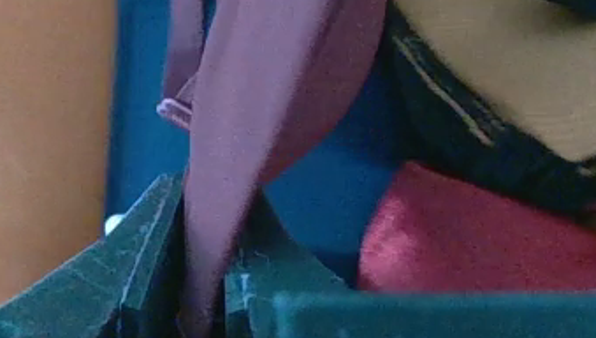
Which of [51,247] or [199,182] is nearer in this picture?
[199,182]

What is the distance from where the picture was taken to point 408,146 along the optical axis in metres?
0.214

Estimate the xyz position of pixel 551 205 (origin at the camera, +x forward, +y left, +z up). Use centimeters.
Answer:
(18.6, -5.9, -0.8)

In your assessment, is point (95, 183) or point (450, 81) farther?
point (95, 183)

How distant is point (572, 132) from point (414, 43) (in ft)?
0.157

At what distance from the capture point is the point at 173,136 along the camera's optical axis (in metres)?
0.251

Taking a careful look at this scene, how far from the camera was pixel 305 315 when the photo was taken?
35 millimetres

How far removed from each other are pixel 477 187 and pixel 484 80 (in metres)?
0.028

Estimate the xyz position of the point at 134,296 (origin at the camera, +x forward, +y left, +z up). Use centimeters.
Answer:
(8.7, 1.9, -1.4)

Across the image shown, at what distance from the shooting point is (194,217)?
4.51 inches

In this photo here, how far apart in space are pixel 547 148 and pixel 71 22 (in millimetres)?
157

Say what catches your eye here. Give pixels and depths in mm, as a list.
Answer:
- blue garment (322, 180): 215 mm

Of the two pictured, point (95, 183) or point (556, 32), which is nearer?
point (556, 32)

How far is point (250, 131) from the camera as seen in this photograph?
0.105 metres

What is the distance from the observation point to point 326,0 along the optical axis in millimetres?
97

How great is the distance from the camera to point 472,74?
0.199m

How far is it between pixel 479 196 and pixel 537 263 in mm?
21

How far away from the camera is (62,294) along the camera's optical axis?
0.282 ft
